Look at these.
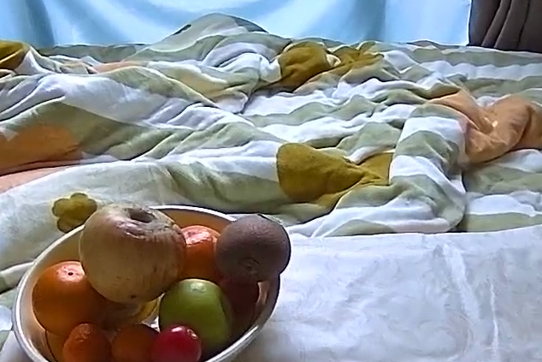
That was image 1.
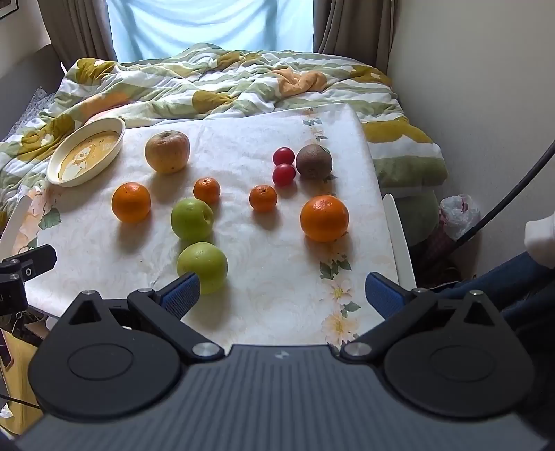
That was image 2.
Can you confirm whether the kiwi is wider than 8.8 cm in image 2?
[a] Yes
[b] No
[b]
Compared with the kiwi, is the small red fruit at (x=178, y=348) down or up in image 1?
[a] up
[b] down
[b]
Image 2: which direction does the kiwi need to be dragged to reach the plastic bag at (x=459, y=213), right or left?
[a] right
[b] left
[a]
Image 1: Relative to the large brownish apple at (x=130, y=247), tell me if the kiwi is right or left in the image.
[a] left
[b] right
[b]
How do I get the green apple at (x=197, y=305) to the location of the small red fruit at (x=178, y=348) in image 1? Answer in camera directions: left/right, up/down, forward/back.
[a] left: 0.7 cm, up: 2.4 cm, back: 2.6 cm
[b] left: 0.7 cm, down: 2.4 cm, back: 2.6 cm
[b]
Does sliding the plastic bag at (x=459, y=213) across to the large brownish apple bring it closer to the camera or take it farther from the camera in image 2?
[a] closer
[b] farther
[a]
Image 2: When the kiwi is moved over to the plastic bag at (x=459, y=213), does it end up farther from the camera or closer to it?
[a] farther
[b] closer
[a]
